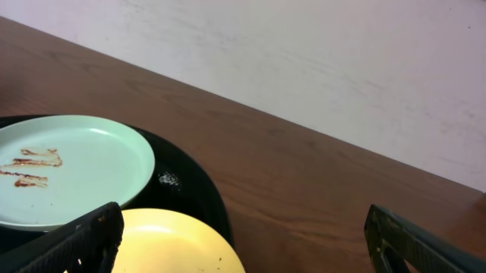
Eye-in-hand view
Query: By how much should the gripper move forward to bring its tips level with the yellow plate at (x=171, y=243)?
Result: Roughly 0.105 m.
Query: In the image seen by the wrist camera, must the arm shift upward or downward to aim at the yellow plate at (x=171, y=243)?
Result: Down.
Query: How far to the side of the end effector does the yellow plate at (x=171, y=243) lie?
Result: Left: 0.070 m.
